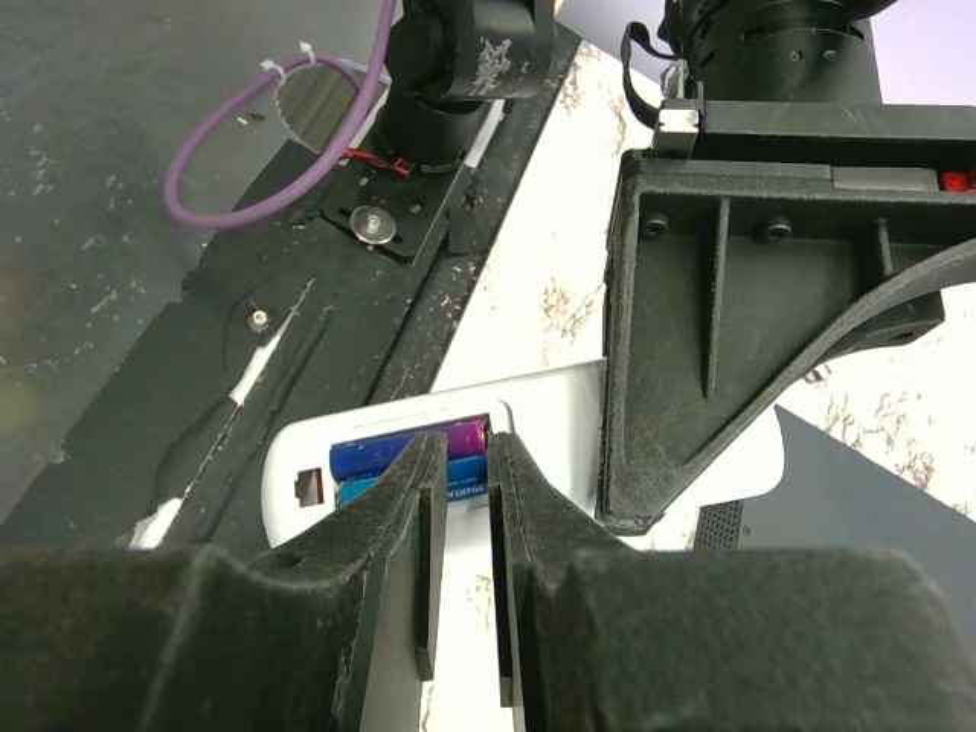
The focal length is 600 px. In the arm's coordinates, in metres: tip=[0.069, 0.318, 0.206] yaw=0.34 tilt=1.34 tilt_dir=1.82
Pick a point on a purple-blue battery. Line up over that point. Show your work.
Purple-blue battery: pixel (360, 458)
Where the gripper would land: (463, 452)
Gap right in the picture ≈ -0.023 m
Gap up in the picture ≈ 0.000 m
Picture right, in the arm's axes = (cos(yaw), sin(yaw)) = (cos(0.34), sin(0.34)) = (0.943, 0.333)
Picture up, in the arm's axes = (-sin(yaw), cos(yaw)) = (-0.333, 0.943)
Move = gap right × picture right + gap up × picture up = -0.023 × (0.943, 0.333) + 0.000 × (-0.333, 0.943) = (-0.022, -0.008) m
Goal = tip + move = (0.069, 0.318) + (-0.022, -0.008) = (0.047, 0.310) m
Distance to move = √((-0.022)² + (-0.008)²) = 0.023 m
Lined up to begin with (within 0.02 m)? 0.023 ≥ 0.02, so no
